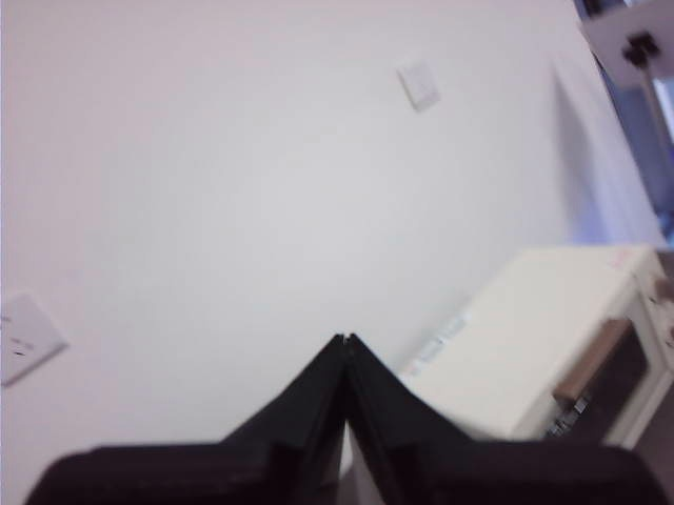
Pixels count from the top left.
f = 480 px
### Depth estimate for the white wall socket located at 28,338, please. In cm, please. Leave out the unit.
60.6

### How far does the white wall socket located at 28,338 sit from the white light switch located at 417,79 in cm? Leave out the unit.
84.7

